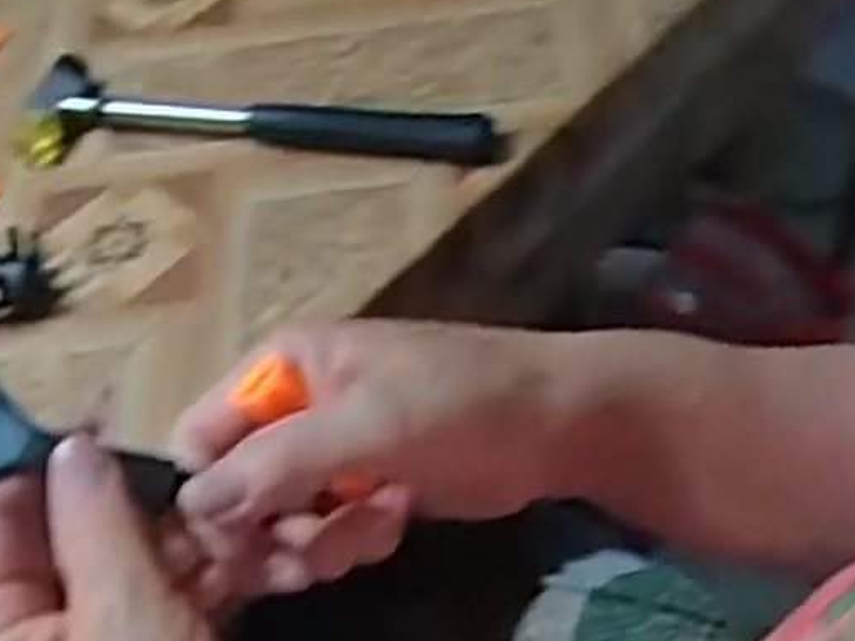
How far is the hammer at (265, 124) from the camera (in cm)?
55.5
